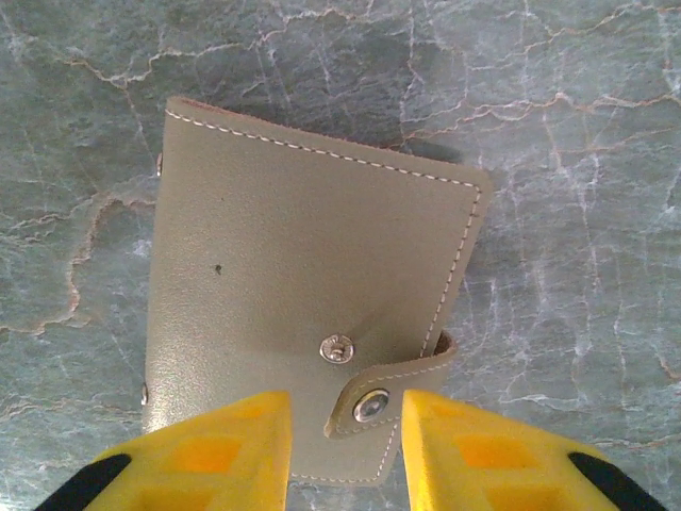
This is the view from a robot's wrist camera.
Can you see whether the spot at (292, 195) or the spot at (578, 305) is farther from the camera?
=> spot at (578, 305)
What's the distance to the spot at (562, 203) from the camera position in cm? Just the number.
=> 10.9
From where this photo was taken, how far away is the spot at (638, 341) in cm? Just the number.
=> 12.3
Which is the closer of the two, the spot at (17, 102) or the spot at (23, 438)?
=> spot at (17, 102)
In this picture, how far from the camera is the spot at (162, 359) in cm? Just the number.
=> 11.5
